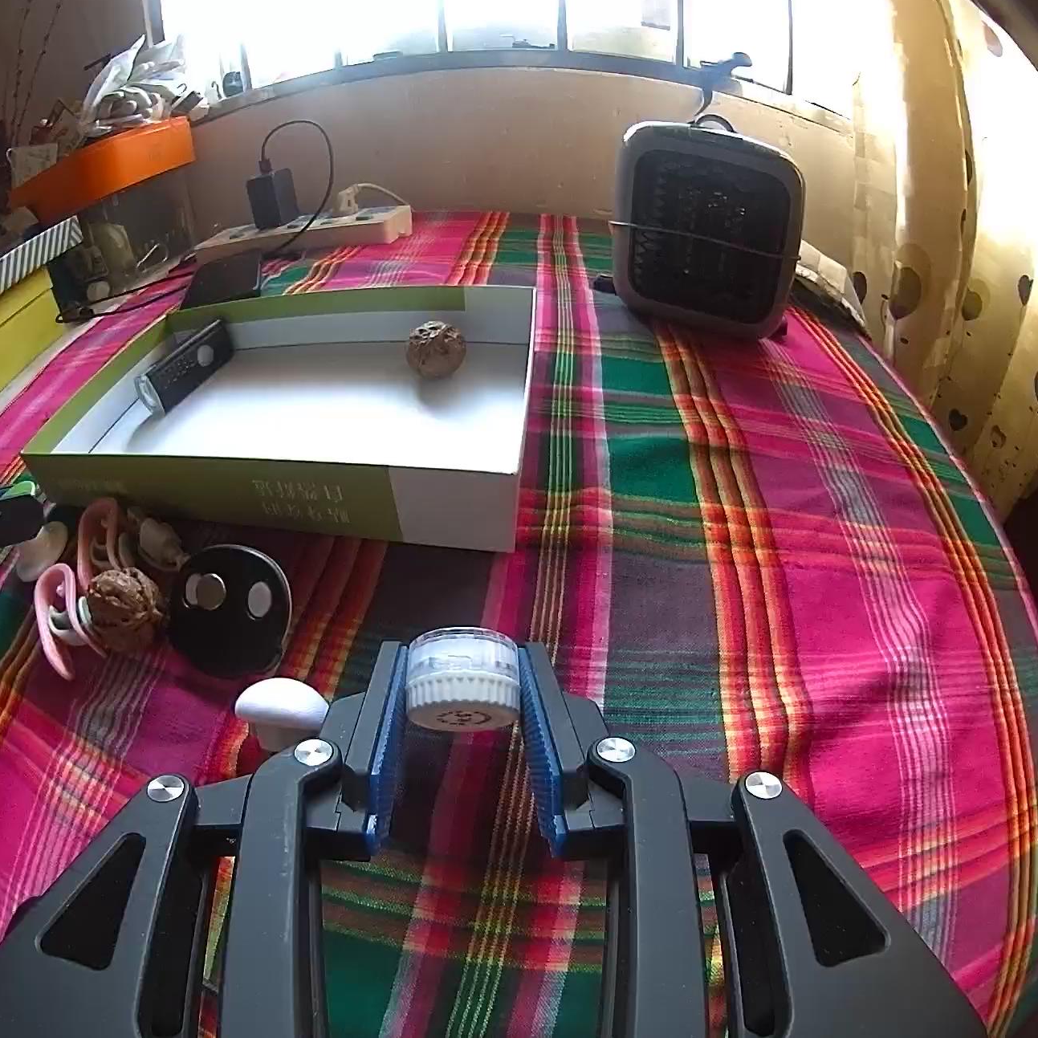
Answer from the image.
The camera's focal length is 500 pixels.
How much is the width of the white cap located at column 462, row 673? Roughly 2.5 centimetres.
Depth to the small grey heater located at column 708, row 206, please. Roughly 20.9 centimetres.
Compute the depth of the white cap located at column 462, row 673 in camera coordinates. Roughly 10.5 centimetres.
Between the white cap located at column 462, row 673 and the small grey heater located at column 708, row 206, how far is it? Roughly 27.9 centimetres.
